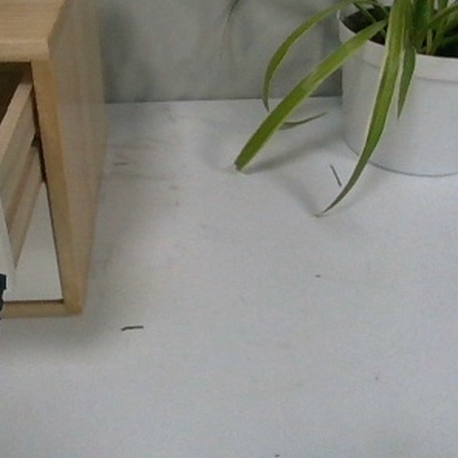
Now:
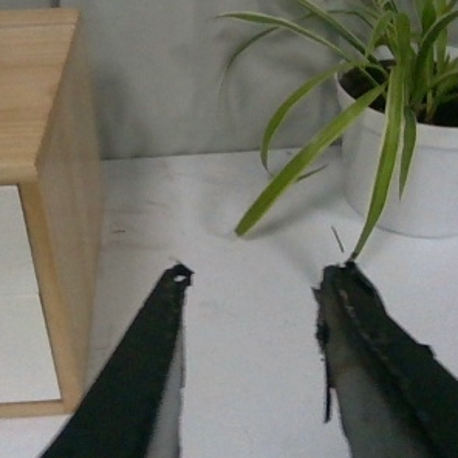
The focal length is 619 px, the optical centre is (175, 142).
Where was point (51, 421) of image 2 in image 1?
[51, 323]
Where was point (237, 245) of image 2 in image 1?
[237, 178]
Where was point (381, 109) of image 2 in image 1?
[381, 41]
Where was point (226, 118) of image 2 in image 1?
[229, 62]
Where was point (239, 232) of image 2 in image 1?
[238, 165]
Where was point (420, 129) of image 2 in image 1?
[419, 59]
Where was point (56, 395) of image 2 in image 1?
[57, 295]
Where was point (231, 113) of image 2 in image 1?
[233, 58]
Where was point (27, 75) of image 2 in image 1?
out of view
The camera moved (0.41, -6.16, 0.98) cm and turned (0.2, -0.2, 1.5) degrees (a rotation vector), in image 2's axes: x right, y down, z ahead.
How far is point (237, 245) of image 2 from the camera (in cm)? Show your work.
In image 1: (237, 178)
Lens distortion: small
Corrected for the turn = (237, 178) rotated by (-0.2, 0.2, -1.5) degrees = (240, 179)
Disparity in y = 179 - 245 = -66 px
Pixels from centre = 179 - 142 = 37 px
Depth = (focal length * move down - pixels from centre * move ahead) / disparity = (619 * (-6.16) - 37 * 0.98) / (-66) = (-3813.04 - 36.26) / (-66) = -3849.3 / (-66) = 58.3 cm
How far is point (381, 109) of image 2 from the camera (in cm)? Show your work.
In image 1: (381, 41)
Lens distortion: small
Corrected for the turn = (381, 41) rotated by (-0.2, 0.2, -1.5) degrees = (381, 38)
Disparity in y = 38 - 109 = -71 px
Pixels from centre = 38 - 142 = -104 px
Depth = (focal length * move down - pixels from centre * move ahead) / disparity = (619 * (-6.16) - (-104) * 0.98) / (-71) = (-3813.04 - (-101.92)) / (-71) = -3711.12 / (-71) = 52.3 cm
